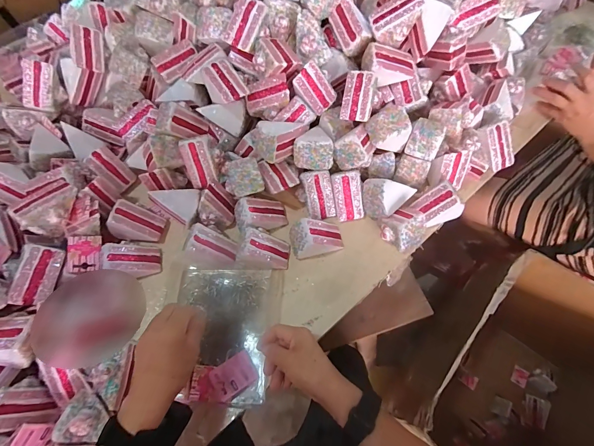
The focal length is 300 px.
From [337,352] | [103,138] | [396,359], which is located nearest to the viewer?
[103,138]

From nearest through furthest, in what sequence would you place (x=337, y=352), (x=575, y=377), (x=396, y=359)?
(x=337, y=352)
(x=575, y=377)
(x=396, y=359)

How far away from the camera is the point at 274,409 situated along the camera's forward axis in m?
1.087

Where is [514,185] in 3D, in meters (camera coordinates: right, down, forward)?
(0.587, -0.100, 0.820)

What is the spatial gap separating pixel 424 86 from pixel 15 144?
32.10 inches

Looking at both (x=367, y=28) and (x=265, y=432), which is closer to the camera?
(x=367, y=28)

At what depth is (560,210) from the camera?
74.4 cm

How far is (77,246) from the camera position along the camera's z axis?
50.8 cm

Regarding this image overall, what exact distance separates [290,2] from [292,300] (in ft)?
1.746

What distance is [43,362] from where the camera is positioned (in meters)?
0.445

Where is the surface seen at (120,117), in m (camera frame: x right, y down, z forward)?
(-0.349, -0.209, 0.602)

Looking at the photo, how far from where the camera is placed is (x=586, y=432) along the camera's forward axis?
908 mm

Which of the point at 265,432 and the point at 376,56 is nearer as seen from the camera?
the point at 376,56

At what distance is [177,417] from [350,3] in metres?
0.715

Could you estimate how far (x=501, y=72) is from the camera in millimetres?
640

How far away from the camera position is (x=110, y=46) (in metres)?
0.603

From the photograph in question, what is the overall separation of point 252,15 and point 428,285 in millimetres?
1163

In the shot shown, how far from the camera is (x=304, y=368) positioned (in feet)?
1.210

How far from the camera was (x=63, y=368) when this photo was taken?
453 mm

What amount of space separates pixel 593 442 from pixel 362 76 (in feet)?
3.973

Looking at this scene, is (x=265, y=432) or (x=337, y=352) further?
(x=265, y=432)

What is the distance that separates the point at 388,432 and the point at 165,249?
457mm

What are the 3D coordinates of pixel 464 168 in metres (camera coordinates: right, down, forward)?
(0.302, -0.097, 0.546)
